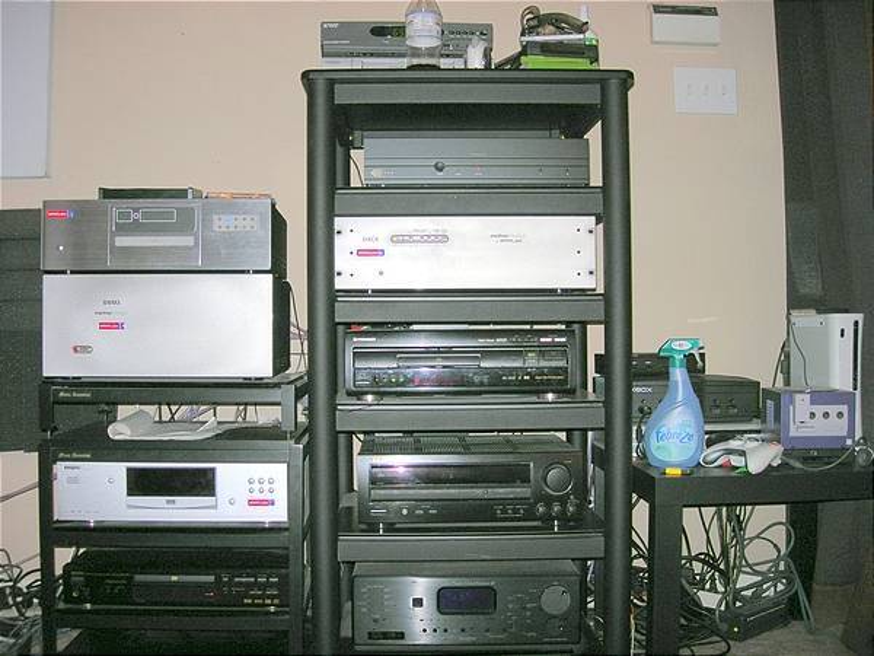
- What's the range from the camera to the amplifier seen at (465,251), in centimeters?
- 174.1 cm
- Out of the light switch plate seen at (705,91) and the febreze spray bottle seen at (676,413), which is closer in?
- the febreze spray bottle
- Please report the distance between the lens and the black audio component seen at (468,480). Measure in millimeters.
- 1745 mm
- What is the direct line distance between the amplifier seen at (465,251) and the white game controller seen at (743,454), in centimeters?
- 67.4 cm
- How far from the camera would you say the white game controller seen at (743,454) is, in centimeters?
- 175.6 cm
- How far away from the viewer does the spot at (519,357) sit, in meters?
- 1.761 m
